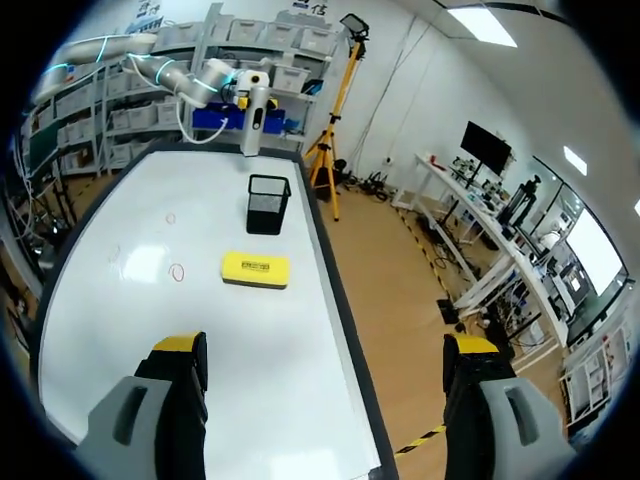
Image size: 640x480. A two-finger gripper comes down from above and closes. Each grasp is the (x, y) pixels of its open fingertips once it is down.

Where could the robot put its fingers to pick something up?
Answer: [[245, 196], [290, 199]]

